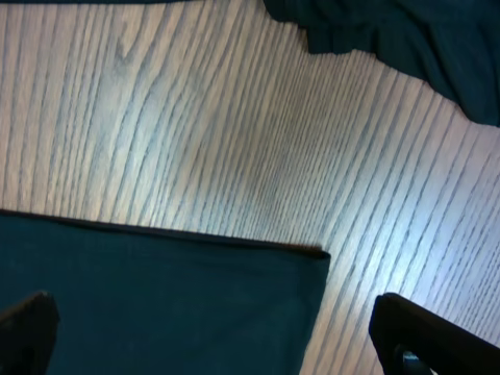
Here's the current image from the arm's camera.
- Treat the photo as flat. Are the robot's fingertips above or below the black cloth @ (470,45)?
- Below.
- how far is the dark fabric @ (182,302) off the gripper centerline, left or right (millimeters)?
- Left 23 millimeters.
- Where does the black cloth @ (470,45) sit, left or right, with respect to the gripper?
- Right.
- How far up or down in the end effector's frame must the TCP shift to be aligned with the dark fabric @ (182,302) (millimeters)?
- Down 110 millimeters.
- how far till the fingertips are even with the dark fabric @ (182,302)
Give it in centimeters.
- Roughly 11.8 centimeters.
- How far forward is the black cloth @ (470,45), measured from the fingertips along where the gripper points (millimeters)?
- Roughly 140 millimeters.
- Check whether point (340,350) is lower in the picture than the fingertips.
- Yes.
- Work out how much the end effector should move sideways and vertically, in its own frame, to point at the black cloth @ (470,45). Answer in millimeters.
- Right 148 millimeters, up 65 millimeters.
